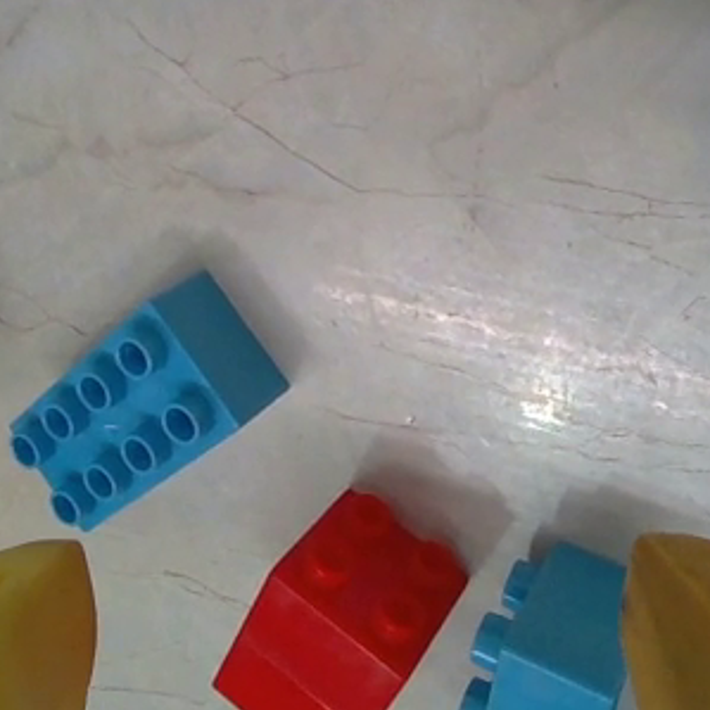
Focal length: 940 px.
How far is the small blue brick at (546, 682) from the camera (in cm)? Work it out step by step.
True span ≈ 2.4 cm
Endpoints: (480, 668), (617, 698)
Apparent span = √((617 − 480)² + (698 − 668)²) = 140 px
Depth = focal length × true span ÷ apparent span = 940 × 2.4 ÷ 140 = 16.1 cm
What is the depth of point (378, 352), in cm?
18.5
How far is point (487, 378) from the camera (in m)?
0.175
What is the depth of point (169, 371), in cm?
18.8
